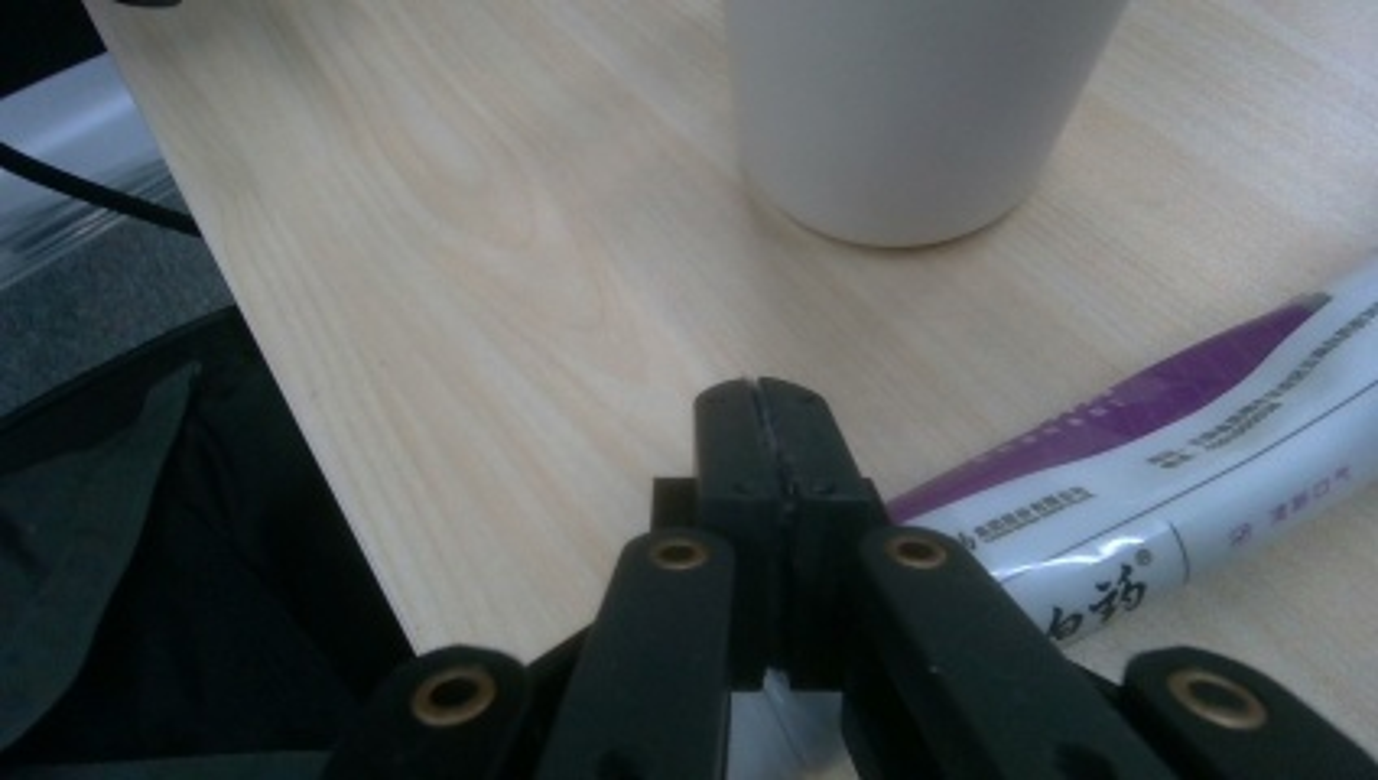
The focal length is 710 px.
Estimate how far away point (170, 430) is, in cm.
24.1
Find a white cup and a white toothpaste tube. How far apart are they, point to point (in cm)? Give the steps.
White cup: pixel (905, 95), depth ≈ 11.4 cm
White toothpaste tube: pixel (1165, 479), depth ≈ 9.5 cm
Difference across the image ≈ 6.7 cm
Depth difference = 11.4 - 9.5 = 1.9 cm
Total distance = sqrt(difference across the image^2 + depth difference^2) = sqrt(6.7^2 + 1.9^2) = 7.0 cm
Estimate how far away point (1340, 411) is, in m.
0.10
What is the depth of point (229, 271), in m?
0.17
